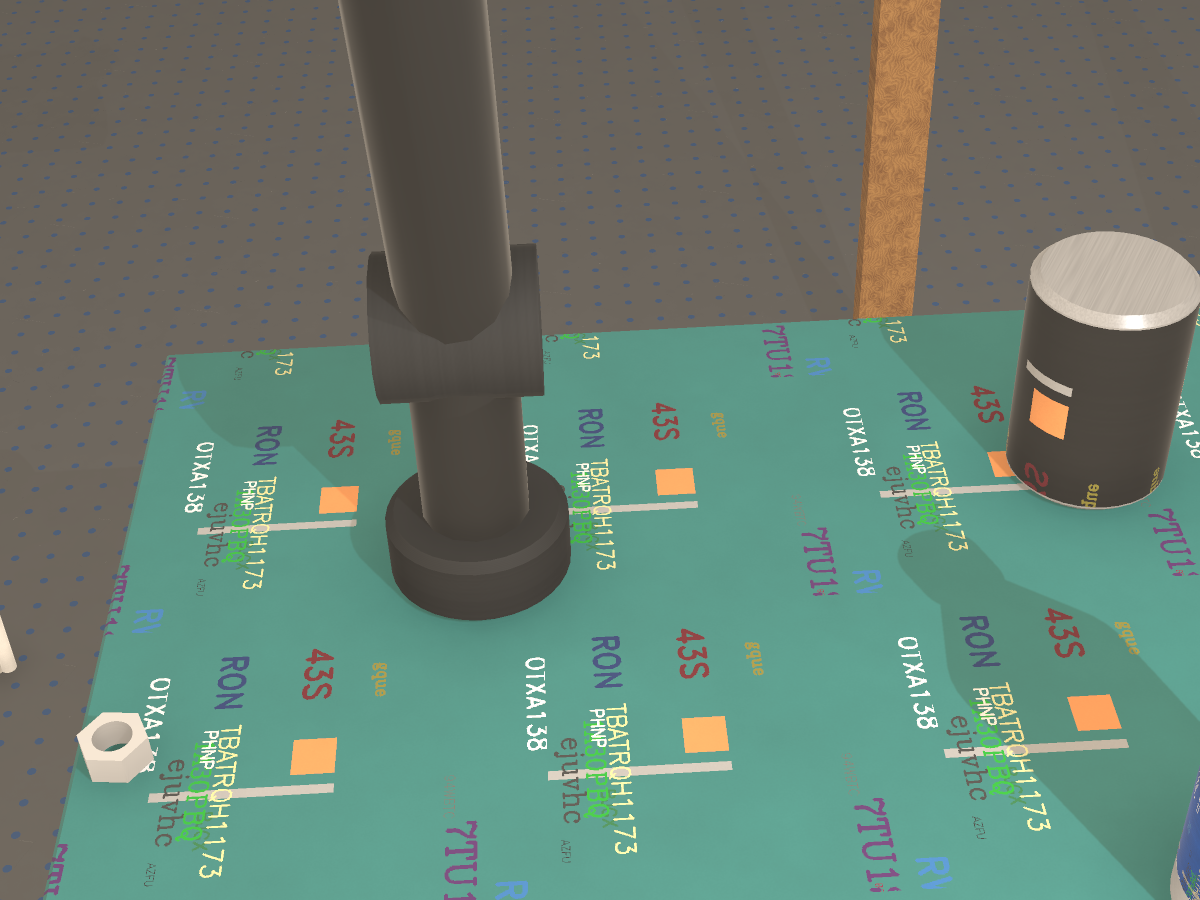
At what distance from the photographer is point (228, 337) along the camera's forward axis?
2.335 metres

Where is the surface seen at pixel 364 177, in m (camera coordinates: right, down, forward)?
(-0.335, -0.387, 2.626)

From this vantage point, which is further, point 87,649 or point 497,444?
point 87,649

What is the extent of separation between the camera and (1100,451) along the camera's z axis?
32.64 inches

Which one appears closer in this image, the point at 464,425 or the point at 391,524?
the point at 464,425

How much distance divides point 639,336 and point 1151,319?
0.932ft

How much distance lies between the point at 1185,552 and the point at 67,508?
1526mm

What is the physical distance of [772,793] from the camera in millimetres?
733

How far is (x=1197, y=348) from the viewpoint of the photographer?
94.9cm

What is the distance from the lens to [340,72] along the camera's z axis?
287.2cm

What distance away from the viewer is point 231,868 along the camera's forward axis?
2.338 feet

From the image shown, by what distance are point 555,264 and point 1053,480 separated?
64.29 inches

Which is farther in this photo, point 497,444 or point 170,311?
point 170,311

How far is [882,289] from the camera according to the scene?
2057mm

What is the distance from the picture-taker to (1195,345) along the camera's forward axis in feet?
3.122

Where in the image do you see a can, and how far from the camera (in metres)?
(1101,368), 0.801 metres

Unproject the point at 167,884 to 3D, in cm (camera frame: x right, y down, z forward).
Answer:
(-16.6, 16.6, 70.8)

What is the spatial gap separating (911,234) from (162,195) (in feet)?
3.716
